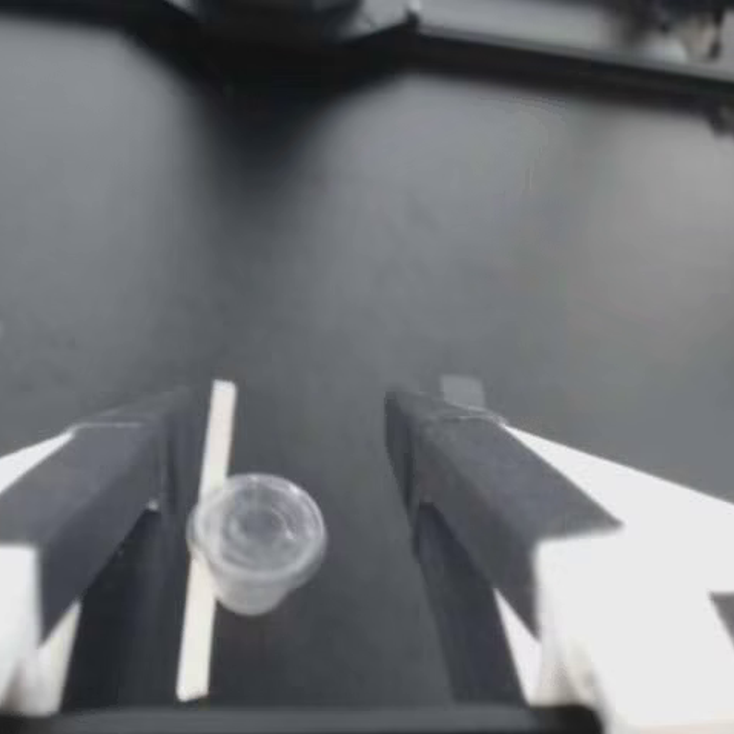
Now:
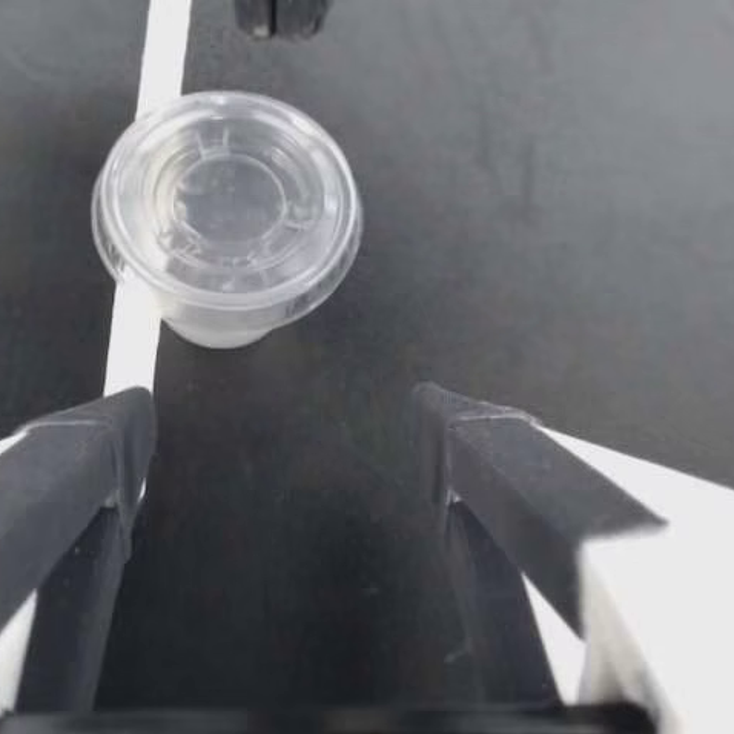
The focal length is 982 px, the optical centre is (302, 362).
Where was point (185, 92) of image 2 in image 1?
[228, 478]
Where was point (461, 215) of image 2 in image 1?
[383, 544]
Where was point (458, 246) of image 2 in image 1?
[381, 561]
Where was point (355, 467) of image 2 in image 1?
[325, 681]
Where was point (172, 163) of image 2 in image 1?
[230, 511]
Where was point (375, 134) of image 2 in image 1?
[334, 500]
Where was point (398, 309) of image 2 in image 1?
[348, 595]
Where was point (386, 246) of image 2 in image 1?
[341, 561]
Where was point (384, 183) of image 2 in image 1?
[339, 527]
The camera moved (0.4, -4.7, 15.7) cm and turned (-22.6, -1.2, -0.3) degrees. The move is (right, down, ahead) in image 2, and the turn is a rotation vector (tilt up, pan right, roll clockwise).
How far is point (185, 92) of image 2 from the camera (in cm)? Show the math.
In image 1: (228, 478)
Lens distortion: small
With the camera's turn undone = (228, 478) rotated by (22.6, 1.2, 0.3) degrees = (247, 83)
Shift in x = 247 − 185 = 62 px
Pixels from centre = 247 − 302 = -55 px
Depth = (focal length × move right − pixels from centre × move ahead) / shift = (982 × 0.4 − (-55) × 15.7) / 62 = (392.8 − (-863.5)) / 62 = 1256.3 / 62 = 20.3 cm
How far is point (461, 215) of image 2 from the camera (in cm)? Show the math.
In image 1: (383, 544)
Lens distortion: small
With the camera's turn undone = (383, 544) rotated by (22.6, 1.2, 0.3) degrees = (405, 152)
Shift in y = 152 − 215 = -63 px
Pixels from centre = 152 − 362 = -210 px
Depth = (focal length × move down − pixels from centre × move ahead) / shift = (982 × (-4.7) − (-210) × 15.7) / (-63) = (-4615.4 − (-3297)) / (-63) = -1318.4 / (-63) = 20.9 cm
